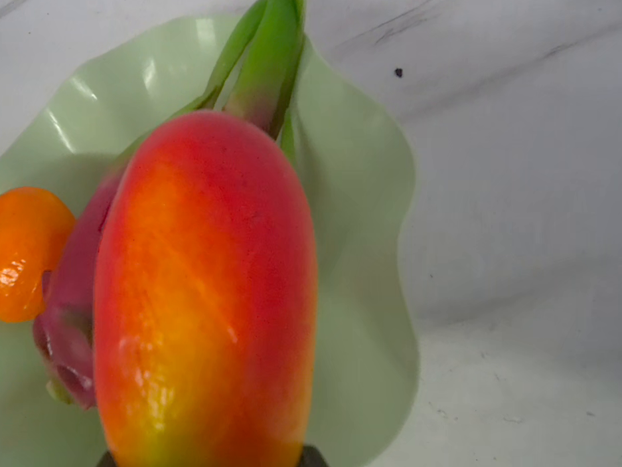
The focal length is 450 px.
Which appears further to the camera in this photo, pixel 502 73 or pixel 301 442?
pixel 502 73

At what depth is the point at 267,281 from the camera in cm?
7.8

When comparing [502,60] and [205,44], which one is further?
[502,60]

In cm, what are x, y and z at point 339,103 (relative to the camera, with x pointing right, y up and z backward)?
(0.9, 4.7, -17.7)

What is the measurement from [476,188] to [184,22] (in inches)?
5.98

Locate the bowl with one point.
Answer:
(356, 243)

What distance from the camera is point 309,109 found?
18.6 cm

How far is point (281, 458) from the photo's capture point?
80mm

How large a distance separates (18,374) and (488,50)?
0.897 ft

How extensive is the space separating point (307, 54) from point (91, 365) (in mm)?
139

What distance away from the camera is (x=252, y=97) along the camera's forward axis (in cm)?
17.3

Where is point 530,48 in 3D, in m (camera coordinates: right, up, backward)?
(0.096, 0.080, -0.232)

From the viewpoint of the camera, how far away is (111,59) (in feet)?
0.714

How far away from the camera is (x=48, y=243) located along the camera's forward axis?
17.8 centimetres

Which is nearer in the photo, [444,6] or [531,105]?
[531,105]

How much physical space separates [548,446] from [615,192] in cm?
9.4

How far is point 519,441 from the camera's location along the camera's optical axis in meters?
0.189

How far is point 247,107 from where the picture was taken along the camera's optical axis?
0.172 m
